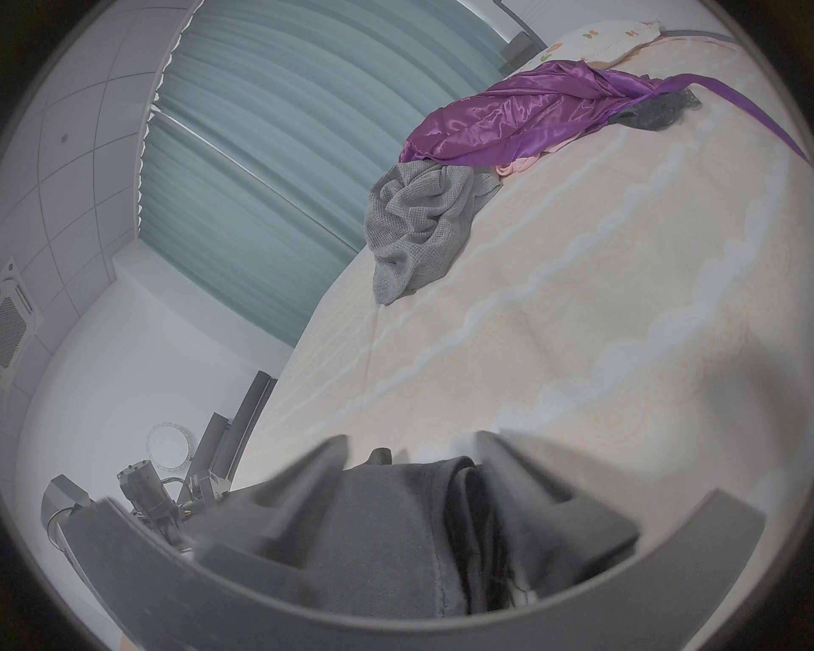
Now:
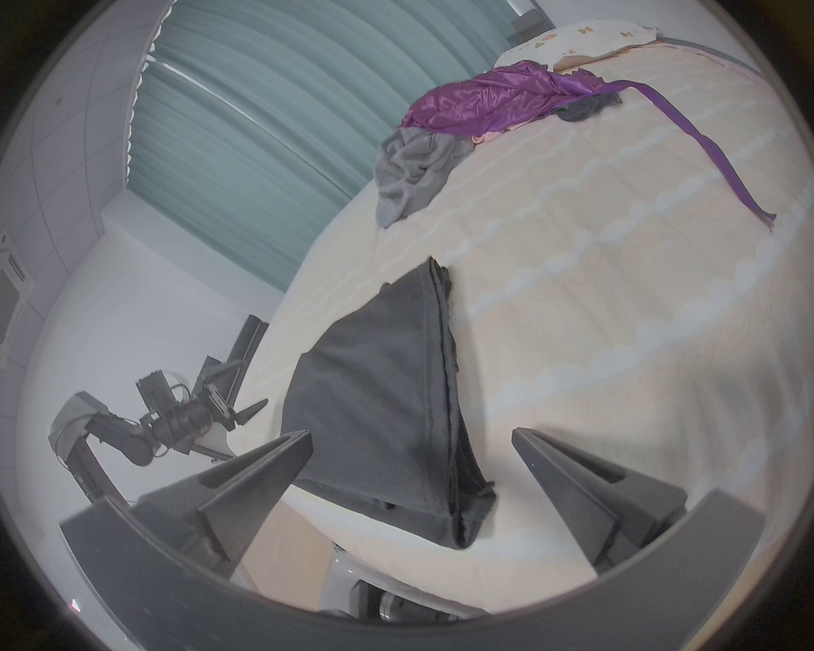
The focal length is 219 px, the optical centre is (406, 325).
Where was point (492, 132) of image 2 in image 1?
[523, 157]
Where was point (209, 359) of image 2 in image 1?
[215, 416]
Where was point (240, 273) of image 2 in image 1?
[250, 328]
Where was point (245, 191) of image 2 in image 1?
[251, 247]
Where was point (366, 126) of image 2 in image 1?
[367, 177]
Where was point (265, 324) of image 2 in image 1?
[273, 383]
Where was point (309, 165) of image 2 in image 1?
[313, 221]
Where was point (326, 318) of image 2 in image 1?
[312, 435]
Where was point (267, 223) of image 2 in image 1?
[274, 279]
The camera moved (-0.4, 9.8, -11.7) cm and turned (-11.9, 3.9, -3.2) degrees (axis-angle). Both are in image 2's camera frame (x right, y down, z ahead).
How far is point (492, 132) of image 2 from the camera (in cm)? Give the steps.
In image 1: (523, 157)
Lens distortion: too large to triangulate
Depth ≈ 29.7 cm
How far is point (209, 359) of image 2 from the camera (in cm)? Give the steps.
In image 1: (215, 416)
Lens distortion: too large to triangulate
Depth ≈ 174.5 cm
